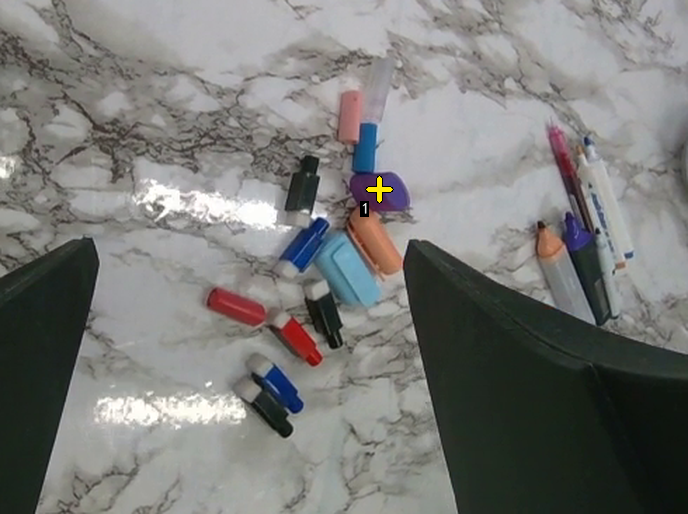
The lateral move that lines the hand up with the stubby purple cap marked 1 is 67 mm to the right.
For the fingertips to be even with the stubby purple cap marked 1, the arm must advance 117 mm.
